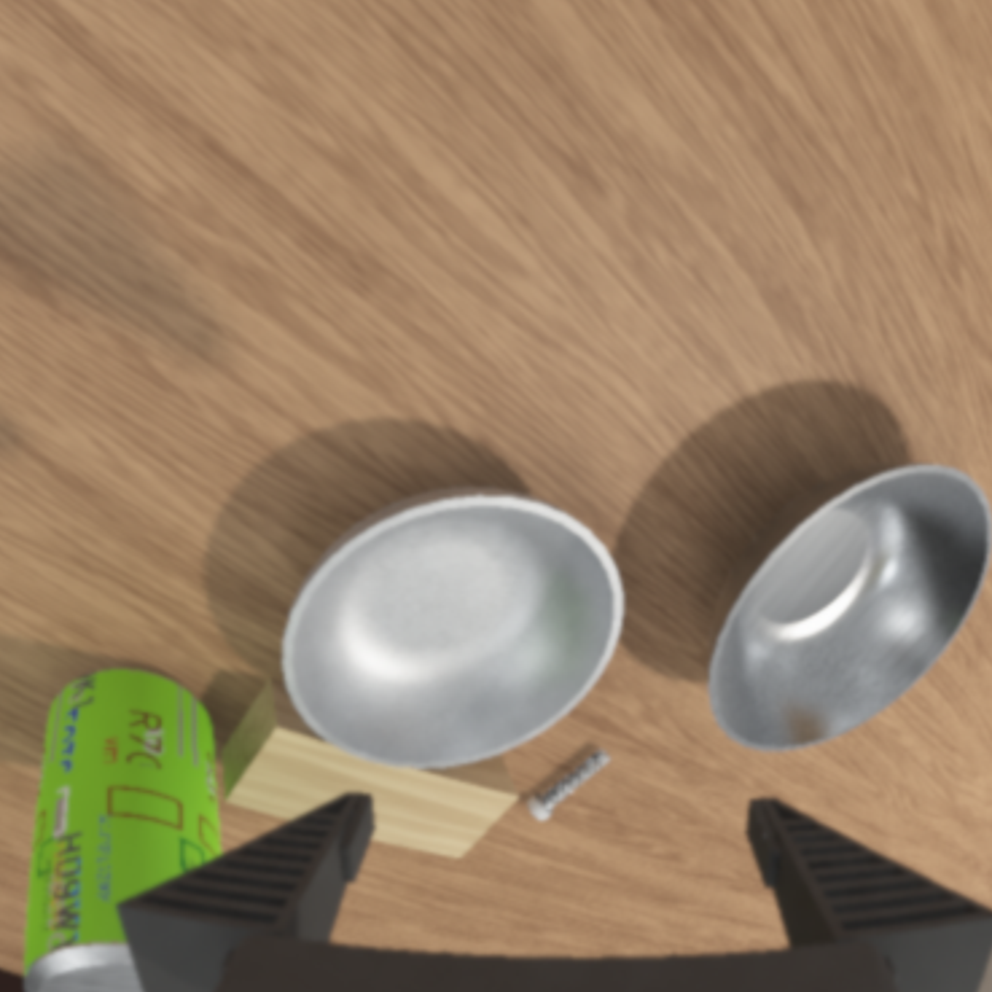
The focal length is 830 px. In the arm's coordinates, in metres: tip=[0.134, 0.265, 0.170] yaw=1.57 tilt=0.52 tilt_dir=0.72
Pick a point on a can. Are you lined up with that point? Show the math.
Can: pixel (114, 845)
Where the gripper would land: (431, 519)
Gap right in the picture ≈ -0.120 m
Gap up in the picture ≈ -0.040 m
Picture right, in the arm's axes = (cos(yaw), sin(yaw)) = (cos(1.57), sin(1.57)) = (0.001, 1.000)
Picture up, in the arm's axes = (-sin(yaw), cos(yaw)) = (-1.000, 0.001)
Move = gap right × picture right + gap up × picture up = -0.120 × (0.001, 1.000) + (-0.040) × (-1.000, 0.001) = (0.040, -0.120) m
Target = tip + move = (0.134, 0.265) + (0.040, -0.120) = (0.174, 0.145) m
Length of the move = √(0.040² + (-0.120)²) = 0.126 m
Lined up (within 0.02 m)? 0.126 ≥ 0.02, so no
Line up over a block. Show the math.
Block: pixel (318, 770)
Where the gripper would land: (431, 519)
Gap right in the picture ≈ -0.058 m
Gap up in the picture ≈ -0.088 m
Picture right, in the arm's axes = (cos(yaw), sin(yaw)) = (cos(1.57), sin(1.57)) = (0.001, 1.000)
Picture up, in the arm's axes = (-sin(yaw), cos(yaw)) = (-1.000, 0.001)
Move = gap right × picture right + gap up × picture up = -0.058 × (0.001, 1.000) + (-0.088) × (-1.000, 0.001) = (0.088, -0.058) m
Target = tip + move = (0.134, 0.265) + (0.088, -0.058) = (0.222, 0.207) m
Length of the move = √(0.088² + (-0.058)²) = 0.105 m
Lined up already (within 0.02 m)? 0.105 ≥ 0.02, so no
